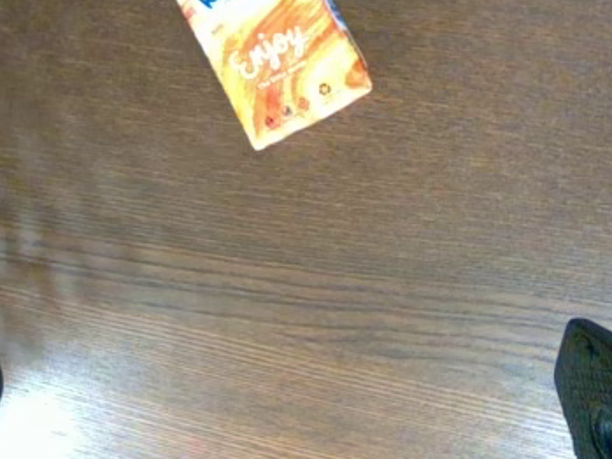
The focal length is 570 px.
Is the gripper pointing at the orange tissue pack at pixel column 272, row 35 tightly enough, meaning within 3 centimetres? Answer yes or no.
Yes
